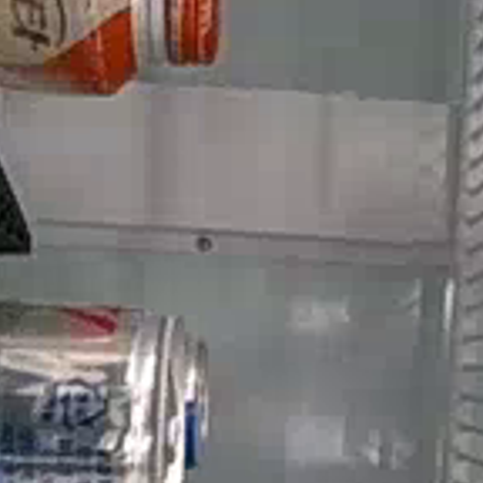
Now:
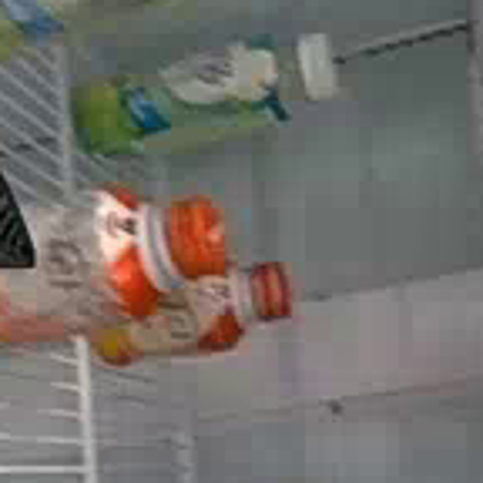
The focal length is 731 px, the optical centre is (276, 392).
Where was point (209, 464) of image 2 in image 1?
[16, 283]
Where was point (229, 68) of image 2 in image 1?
out of view
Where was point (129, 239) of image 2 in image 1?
out of view
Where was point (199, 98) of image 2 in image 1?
out of view
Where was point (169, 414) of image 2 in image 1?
out of view
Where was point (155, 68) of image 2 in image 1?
out of view
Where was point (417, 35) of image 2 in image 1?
out of view
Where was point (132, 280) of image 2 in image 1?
out of view
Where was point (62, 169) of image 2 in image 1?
out of view
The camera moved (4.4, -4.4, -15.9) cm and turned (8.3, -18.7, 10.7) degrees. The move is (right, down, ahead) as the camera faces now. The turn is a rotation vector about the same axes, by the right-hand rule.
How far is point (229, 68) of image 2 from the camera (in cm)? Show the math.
Same point in image 1: out of view, so can't triangulate
Depth by eye ≈ 46.3 cm
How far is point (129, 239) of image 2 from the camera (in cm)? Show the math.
Same point in image 1: out of view, so can't triangulate
Depth by eye ≈ 32.7 cm
